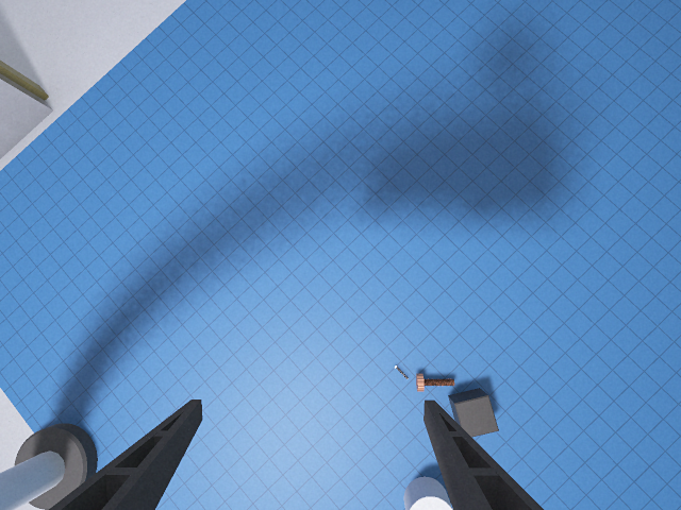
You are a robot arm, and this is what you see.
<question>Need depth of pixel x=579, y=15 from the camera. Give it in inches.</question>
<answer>It's 19.0 in away.</answer>
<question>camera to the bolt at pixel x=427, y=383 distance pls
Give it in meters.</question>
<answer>Roughly 0.434 m.</answer>
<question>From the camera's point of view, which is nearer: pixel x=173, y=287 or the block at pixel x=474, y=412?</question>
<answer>The block at pixel x=474, y=412.</answer>
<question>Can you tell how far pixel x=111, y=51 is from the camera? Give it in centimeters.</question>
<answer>Estimated at 155.8 cm.</answer>
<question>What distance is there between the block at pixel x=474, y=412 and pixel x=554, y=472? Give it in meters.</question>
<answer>That's roughly 0.121 m.</answer>
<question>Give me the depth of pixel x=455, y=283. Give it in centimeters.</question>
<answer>About 45.6 cm.</answer>
